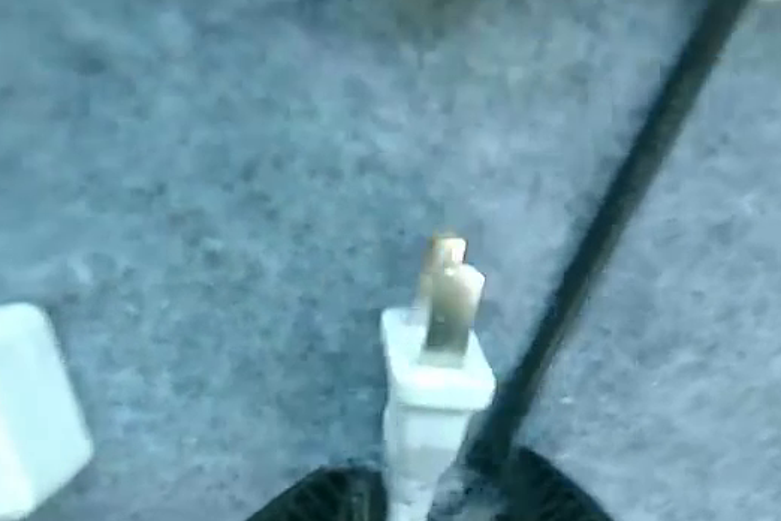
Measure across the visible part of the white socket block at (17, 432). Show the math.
Physical size ~ 3.5 cm
Endpoints: (17, 304), (17, 518)
Size in pixels = 518 - 304 = 214 px
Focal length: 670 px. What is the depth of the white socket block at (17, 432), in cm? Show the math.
Depth = focal length * physical size / size in pixels = 670 * 3.5 / 214 = 11.0 cm
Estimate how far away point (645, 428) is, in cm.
12.2
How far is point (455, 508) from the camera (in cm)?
12.9
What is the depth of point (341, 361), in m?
0.118
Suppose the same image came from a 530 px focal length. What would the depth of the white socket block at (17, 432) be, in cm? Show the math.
Depth = focal length * physical size / size in pixels = 530 * 3.5 / 214 = 8.7 cm
